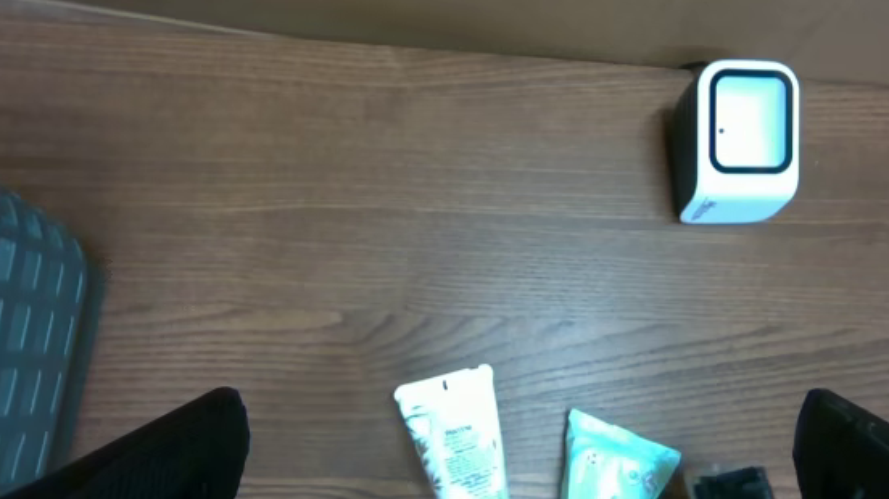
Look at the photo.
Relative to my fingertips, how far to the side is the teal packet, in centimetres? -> right by 8.0
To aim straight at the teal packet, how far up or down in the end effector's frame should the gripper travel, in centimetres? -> down by 25.4
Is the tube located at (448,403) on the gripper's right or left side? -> left
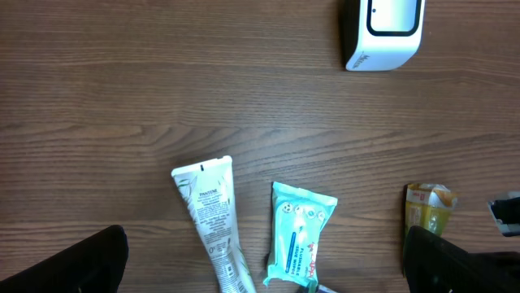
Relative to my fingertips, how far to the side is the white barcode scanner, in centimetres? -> right by 15.5
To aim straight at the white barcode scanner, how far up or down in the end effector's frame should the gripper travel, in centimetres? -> up by 6.7
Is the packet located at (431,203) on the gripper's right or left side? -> right
